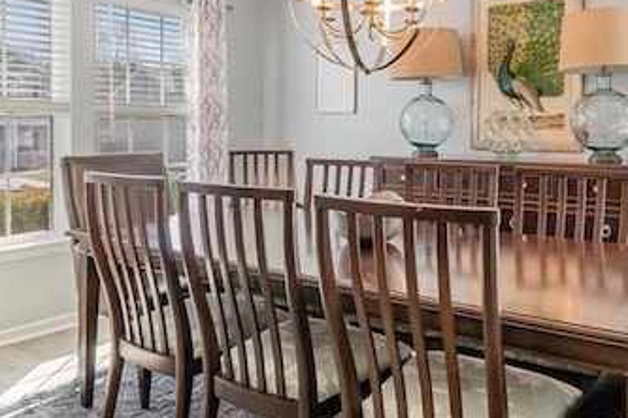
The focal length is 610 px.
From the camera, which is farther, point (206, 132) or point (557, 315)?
point (206, 132)

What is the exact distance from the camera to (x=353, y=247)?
1457mm

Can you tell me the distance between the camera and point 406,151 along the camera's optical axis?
14.2 feet

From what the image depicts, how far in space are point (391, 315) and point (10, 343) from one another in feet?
9.98

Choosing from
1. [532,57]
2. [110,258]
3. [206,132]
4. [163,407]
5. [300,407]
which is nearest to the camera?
[300,407]

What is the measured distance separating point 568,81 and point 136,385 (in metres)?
2.82

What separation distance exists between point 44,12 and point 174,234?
2.10 meters

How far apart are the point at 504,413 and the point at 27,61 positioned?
139 inches

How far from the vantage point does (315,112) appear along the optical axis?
4.89 metres

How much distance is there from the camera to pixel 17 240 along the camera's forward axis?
13.0 feet

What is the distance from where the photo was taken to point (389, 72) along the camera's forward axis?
4.12m

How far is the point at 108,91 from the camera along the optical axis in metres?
4.24

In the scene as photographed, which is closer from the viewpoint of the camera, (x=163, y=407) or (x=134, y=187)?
(x=134, y=187)

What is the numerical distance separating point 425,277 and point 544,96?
88.3 inches

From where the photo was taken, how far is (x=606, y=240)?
3053mm

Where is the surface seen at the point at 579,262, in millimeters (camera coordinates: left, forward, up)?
(-886, 1980, -179)

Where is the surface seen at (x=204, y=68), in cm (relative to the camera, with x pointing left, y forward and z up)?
(78, 447, 103)

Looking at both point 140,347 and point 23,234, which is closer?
point 140,347

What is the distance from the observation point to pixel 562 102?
3464 mm

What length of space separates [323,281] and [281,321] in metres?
0.83

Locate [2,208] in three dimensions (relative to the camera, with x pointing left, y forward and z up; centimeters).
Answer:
(181, 389, 3)

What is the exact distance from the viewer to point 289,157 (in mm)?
4292

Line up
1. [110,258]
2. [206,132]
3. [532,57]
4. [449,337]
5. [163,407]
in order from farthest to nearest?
[206,132] > [532,57] > [163,407] > [110,258] > [449,337]
